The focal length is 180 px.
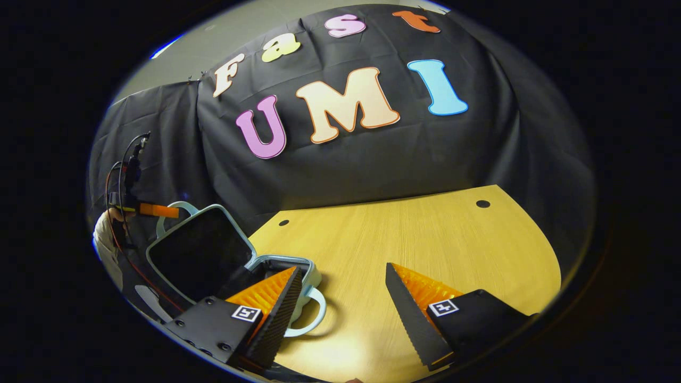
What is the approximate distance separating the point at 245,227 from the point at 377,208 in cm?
86.6

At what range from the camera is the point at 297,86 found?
58.4 centimetres

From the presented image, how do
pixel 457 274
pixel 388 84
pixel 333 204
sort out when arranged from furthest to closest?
pixel 333 204 → pixel 388 84 → pixel 457 274

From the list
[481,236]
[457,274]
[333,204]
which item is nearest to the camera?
[457,274]

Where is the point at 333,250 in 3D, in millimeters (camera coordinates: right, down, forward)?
(-25, 195, 516)

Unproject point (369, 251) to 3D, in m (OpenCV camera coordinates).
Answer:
(0.083, 0.185, 0.469)

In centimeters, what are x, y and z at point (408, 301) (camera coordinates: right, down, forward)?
(4.3, 7.7, 8.3)

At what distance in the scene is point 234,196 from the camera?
35.23 inches

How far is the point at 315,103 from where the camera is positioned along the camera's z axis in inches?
23.82

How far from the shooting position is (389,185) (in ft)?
2.255

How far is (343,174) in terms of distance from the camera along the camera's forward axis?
71.3 centimetres

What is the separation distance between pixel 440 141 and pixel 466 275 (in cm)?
54.7

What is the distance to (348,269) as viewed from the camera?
42.3cm

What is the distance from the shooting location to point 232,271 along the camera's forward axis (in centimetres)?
36.8

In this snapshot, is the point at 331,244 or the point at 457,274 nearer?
the point at 457,274

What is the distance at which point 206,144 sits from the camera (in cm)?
79.4

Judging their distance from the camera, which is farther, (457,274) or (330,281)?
(330,281)

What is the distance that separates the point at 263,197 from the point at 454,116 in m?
1.008

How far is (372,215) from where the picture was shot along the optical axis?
64.9 centimetres

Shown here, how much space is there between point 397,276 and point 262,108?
33.71 inches

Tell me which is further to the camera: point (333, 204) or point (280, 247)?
point (333, 204)

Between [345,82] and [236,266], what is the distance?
2.761ft

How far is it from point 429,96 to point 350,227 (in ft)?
2.196
